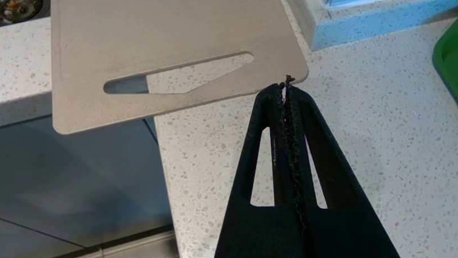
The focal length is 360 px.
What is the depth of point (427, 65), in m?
0.385
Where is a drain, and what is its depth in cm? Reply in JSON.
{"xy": [19, 4], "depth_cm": 75.4}
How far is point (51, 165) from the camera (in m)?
0.551
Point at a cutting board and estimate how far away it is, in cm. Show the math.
Pixel: (166, 4)
Edge pixels: (51, 20), (285, 15)
Size in the image = √((285 - 51)² + (20 - 15)²) = 234 px
Physical size ≈ 27.5 cm
Distance = focal length · physical size / size in the image = 360 · 27.5 / 234 = 42.3 cm
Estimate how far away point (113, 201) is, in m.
0.787
